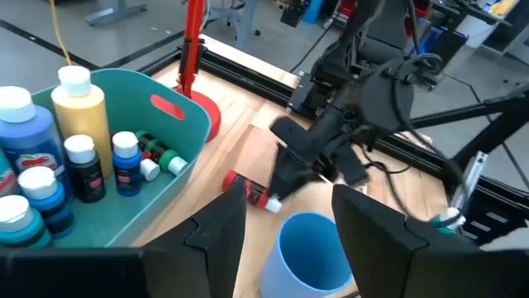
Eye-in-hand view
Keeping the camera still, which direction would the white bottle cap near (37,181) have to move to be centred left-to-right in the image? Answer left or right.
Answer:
right
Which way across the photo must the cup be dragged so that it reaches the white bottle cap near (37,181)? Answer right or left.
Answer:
left
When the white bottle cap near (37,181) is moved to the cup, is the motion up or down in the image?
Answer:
down
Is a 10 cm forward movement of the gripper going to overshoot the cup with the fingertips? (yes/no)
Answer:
no
